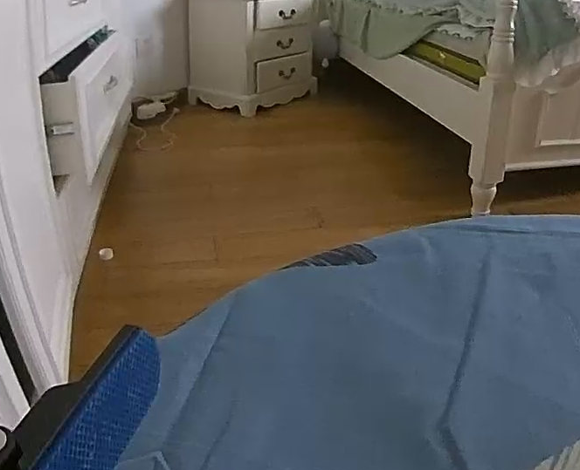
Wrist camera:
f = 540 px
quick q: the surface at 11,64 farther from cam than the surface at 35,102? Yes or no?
no

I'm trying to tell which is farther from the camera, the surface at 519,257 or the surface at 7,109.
surface at 7,109

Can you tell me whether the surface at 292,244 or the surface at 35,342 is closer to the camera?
surface at 35,342

